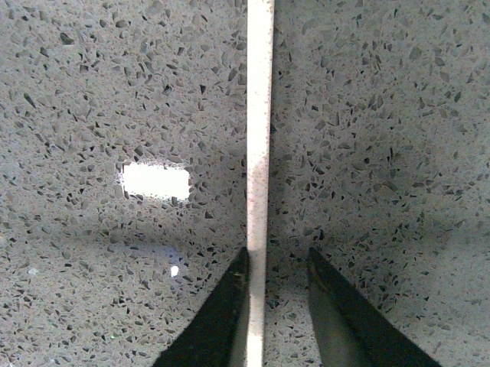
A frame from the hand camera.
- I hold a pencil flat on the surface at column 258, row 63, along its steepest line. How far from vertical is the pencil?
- 88°.
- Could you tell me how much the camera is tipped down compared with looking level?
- 74°.
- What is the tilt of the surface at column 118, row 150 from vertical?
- 90°.
